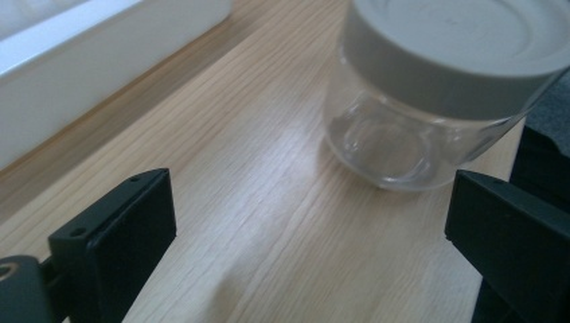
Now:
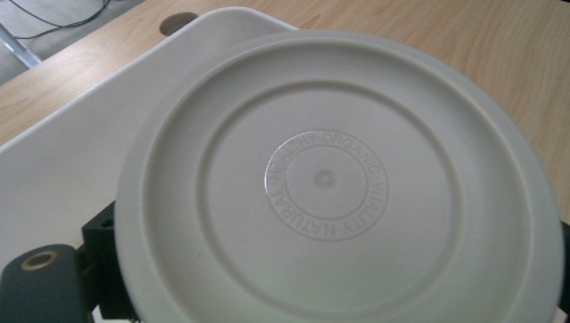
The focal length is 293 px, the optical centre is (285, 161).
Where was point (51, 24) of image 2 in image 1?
out of view
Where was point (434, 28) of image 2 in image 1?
out of view
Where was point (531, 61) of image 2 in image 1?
out of view
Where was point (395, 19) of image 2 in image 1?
out of view
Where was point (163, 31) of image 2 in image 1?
out of view
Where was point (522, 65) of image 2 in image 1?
out of view
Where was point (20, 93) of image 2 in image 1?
out of view
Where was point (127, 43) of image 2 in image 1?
out of view
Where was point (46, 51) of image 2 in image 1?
out of view
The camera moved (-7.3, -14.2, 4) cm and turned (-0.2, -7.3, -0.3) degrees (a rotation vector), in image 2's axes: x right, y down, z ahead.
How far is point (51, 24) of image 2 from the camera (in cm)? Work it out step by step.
Same point in image 1: out of view, so can't triangulate
Depth by eye ≈ 158.6 cm
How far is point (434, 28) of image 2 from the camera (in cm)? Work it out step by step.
Same point in image 1: out of view, so can't triangulate
Depth by eye ≈ 30.2 cm
